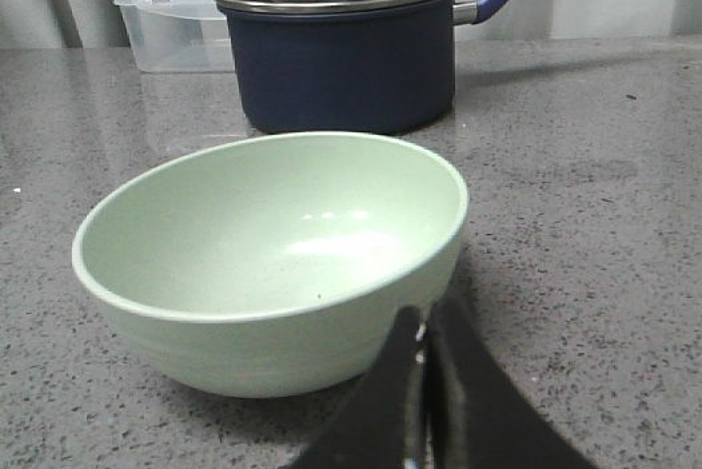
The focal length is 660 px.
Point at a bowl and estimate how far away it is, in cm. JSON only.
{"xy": [254, 265], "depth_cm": 28.9}
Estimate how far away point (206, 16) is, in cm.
56.7
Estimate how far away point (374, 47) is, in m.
0.41
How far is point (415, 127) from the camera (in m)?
0.45
